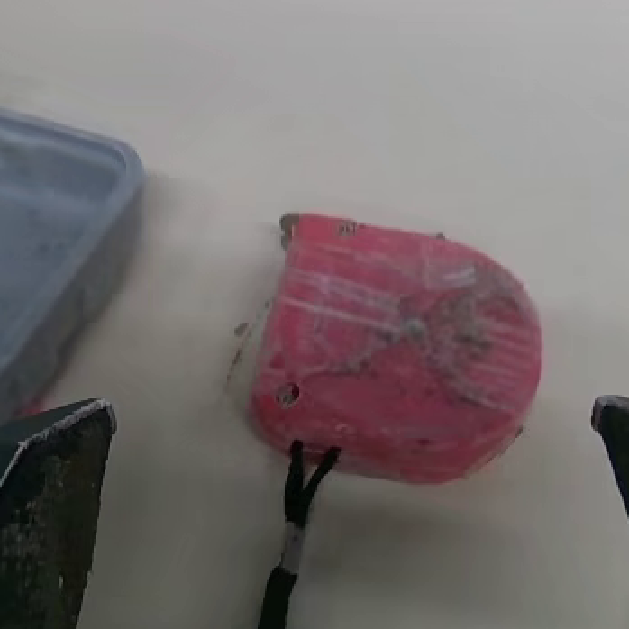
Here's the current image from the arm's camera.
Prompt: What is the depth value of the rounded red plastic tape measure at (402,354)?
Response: Approximately 14.6 centimetres

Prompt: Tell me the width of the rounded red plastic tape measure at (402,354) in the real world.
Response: Approximately 5.8 centimetres

